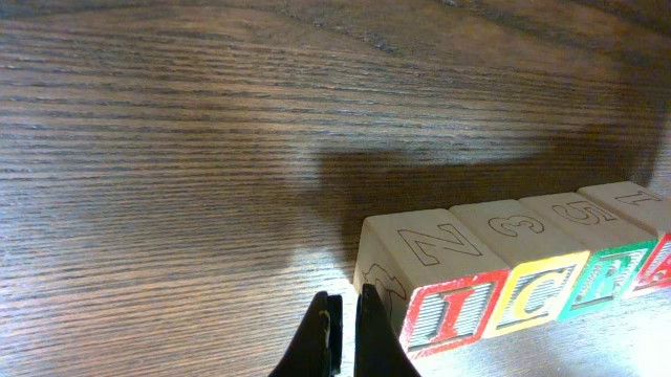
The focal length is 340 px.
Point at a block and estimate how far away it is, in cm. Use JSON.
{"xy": [436, 272], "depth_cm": 8.4}
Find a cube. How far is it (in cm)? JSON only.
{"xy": [619, 242], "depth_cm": 10.3}
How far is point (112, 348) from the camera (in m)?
0.097
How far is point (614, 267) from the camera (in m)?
0.107
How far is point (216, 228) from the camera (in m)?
0.090
